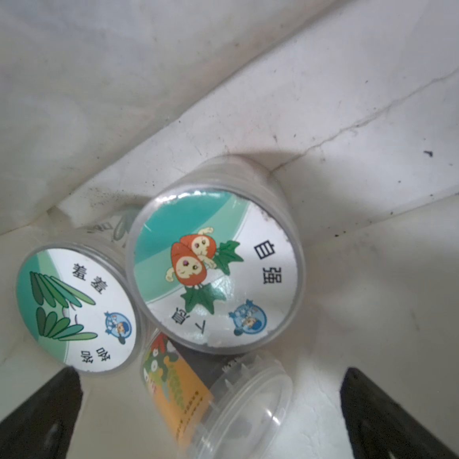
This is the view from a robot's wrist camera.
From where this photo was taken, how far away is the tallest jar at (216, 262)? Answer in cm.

12.5 centimeters

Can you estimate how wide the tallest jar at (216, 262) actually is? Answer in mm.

84 millimeters

